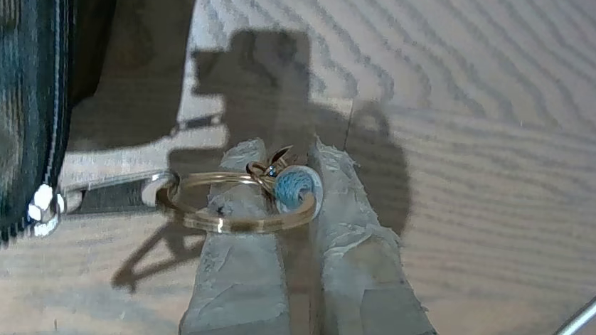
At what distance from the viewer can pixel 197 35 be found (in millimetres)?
248

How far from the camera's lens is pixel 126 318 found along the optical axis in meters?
0.28

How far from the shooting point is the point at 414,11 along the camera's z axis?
28.1 cm

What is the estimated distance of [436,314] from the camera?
0.34 m

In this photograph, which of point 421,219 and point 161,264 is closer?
point 161,264

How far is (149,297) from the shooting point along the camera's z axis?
0.28 metres

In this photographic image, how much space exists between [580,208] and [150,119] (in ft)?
1.01

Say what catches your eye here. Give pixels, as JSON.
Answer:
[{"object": "metal key ring", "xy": [231, 204]}]

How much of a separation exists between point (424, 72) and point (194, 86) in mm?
141

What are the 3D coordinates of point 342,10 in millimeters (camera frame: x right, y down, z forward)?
(24, -90, 268)

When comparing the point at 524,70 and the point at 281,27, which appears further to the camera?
the point at 524,70

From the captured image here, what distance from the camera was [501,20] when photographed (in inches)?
11.74

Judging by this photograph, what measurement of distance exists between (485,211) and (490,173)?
0.03 meters

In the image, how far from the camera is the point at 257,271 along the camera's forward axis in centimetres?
8.5

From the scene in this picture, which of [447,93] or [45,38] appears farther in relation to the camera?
[447,93]

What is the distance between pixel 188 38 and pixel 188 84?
2.5 cm

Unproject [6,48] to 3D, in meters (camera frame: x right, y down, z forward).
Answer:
(-0.056, -0.023, 0.082)

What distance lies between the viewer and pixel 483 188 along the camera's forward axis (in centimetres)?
32.3
